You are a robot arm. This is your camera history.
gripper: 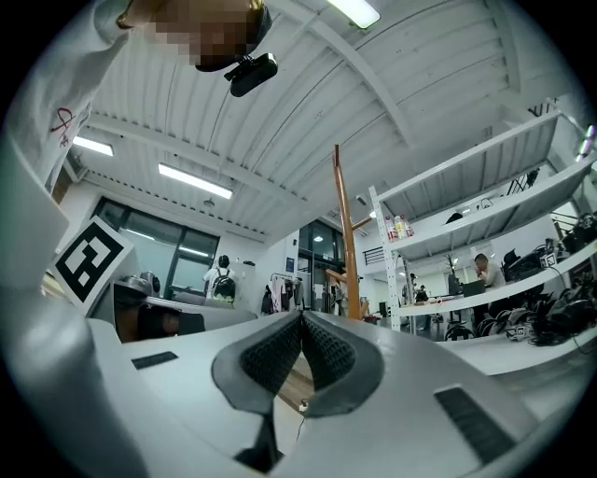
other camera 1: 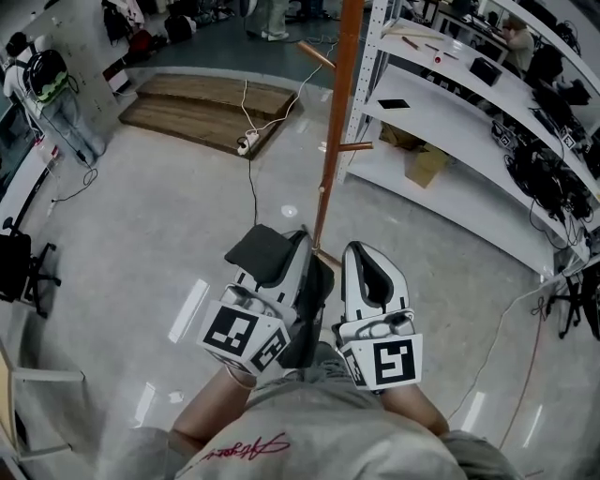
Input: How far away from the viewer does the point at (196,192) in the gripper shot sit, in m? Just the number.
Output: 2.46
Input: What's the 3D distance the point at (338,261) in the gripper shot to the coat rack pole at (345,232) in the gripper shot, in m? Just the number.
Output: 6.17
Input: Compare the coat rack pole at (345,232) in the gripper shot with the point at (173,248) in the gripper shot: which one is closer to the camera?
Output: coat rack pole at (345,232) in the gripper shot
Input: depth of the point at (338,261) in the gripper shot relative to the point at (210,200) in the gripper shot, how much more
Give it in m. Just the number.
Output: 4.20
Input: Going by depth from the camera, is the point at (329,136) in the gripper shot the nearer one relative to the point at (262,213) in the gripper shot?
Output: yes
